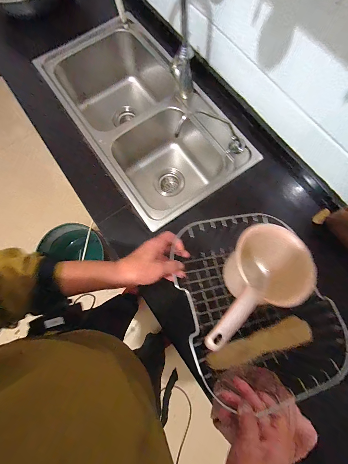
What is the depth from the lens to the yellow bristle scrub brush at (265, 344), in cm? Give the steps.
Edges: (208, 364), (308, 325)
Actual size parallel to the image plane ≈ 20.9 cm
Apparent size = √((308 - 208)² + (364 - 325)²) = 107 px
Focal length ≈ 230 px
Distance = focal length · actual size / apparent size = 230 · 20.9 / 107 = 44.9 cm
